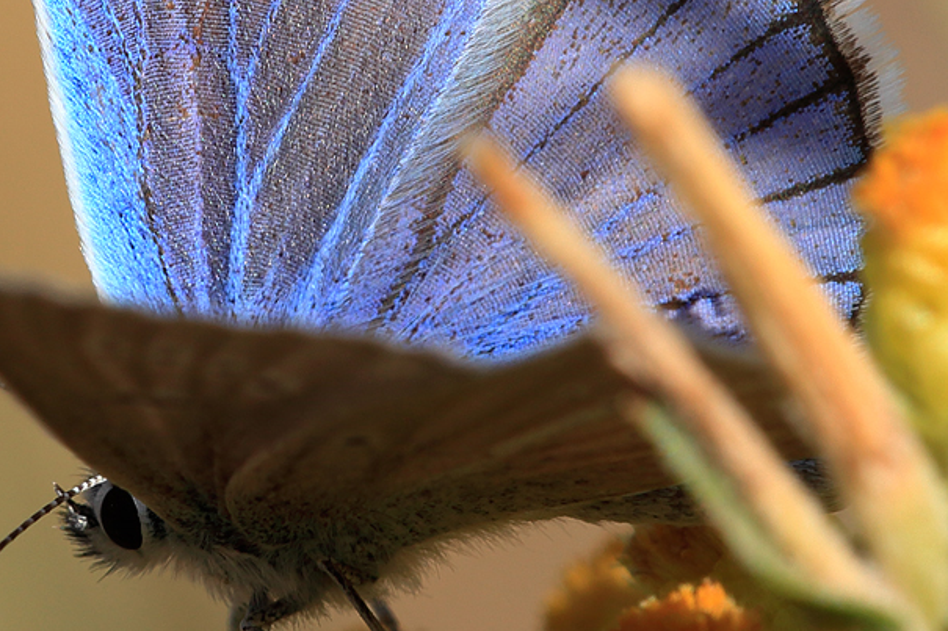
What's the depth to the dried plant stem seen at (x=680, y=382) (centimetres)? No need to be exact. about 4cm
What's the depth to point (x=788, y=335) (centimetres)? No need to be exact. about 4cm
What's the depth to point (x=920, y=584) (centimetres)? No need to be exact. about 5cm
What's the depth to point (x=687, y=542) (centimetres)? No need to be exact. about 7cm
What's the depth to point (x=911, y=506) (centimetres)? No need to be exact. about 5cm
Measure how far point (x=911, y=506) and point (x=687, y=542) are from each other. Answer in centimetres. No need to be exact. about 2cm
